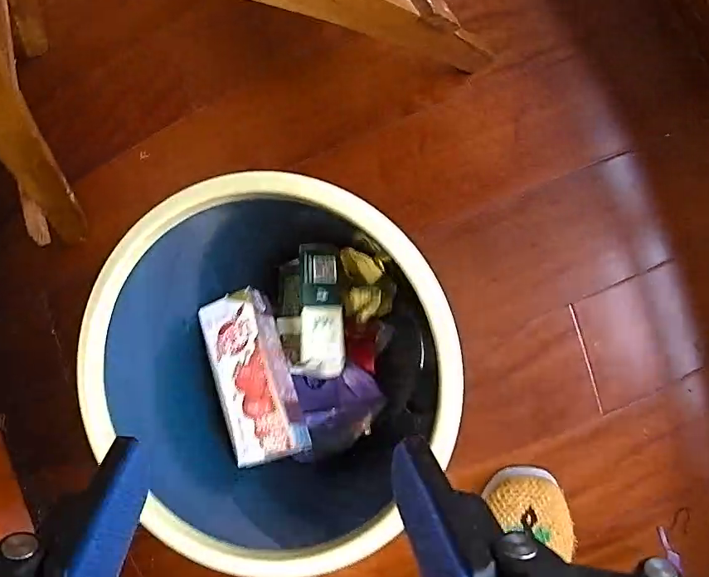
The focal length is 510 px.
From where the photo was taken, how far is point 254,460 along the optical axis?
391 millimetres

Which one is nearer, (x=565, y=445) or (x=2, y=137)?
(x=2, y=137)

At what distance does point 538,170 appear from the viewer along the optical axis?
1.678ft

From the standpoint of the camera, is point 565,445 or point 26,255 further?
point 26,255

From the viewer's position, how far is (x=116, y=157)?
1.859ft

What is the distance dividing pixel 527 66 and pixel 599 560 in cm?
56.5

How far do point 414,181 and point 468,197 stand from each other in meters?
0.06

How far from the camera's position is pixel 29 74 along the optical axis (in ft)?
1.95

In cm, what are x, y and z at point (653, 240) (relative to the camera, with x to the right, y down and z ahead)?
(33.4, -5.4, 49.2)

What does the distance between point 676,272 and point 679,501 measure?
0.27 m

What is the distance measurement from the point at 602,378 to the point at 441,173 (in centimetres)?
28.0

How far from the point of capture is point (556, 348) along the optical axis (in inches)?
20.02

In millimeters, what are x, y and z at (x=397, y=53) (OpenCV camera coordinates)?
(55, -261, 527)

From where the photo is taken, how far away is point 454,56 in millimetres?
462

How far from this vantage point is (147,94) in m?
0.56

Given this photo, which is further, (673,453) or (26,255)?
(26,255)

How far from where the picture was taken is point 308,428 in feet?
1.39

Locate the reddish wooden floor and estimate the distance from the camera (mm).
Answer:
[577, 184], 505 mm
